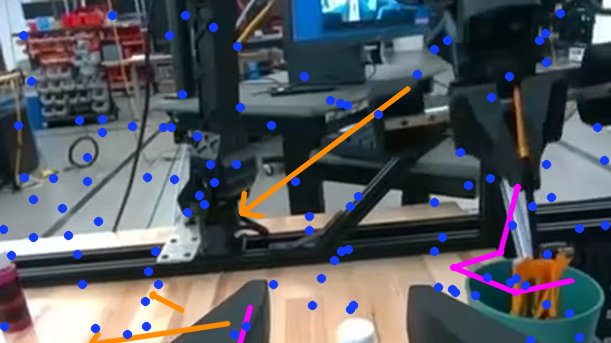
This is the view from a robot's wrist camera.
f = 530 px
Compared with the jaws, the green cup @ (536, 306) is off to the right.
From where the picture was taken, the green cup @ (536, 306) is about 34 cm away.
